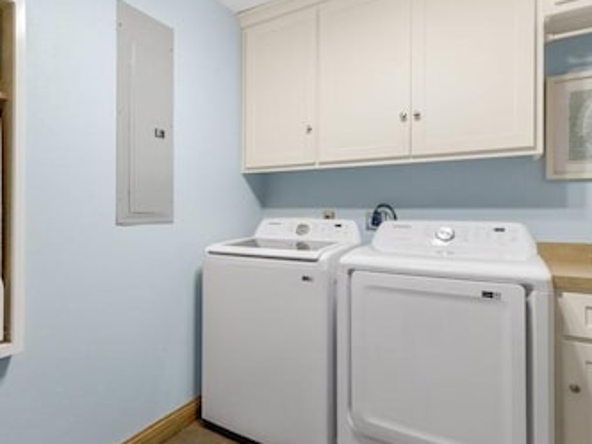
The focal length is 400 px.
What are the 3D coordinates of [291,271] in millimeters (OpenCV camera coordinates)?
(-56, 231, 1947)

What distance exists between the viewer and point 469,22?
2108 millimetres

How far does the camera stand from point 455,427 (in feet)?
5.52

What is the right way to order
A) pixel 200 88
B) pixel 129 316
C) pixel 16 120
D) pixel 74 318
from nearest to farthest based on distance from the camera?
pixel 16 120 < pixel 74 318 < pixel 129 316 < pixel 200 88

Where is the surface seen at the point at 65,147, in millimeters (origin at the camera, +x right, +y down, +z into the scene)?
(-911, -295, 1406)

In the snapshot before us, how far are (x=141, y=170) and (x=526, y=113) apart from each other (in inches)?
67.8

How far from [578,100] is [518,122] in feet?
1.29

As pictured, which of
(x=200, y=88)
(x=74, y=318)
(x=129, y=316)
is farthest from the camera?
(x=200, y=88)

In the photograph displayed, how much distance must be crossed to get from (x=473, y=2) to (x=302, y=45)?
84cm

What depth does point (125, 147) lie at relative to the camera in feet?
5.60

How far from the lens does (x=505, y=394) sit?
1.63m

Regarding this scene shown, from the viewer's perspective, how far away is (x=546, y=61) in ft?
7.56

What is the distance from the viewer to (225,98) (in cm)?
248

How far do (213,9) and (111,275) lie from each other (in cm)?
169

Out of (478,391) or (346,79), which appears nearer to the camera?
(478,391)

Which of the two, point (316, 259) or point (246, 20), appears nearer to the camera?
point (316, 259)

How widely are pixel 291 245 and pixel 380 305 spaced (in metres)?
0.73

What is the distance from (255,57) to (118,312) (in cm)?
179

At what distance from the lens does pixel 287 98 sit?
2.50 meters

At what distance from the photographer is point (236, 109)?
2.60 m

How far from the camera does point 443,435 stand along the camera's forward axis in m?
1.70

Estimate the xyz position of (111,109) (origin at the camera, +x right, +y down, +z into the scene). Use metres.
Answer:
(-0.82, -0.50, 1.62)
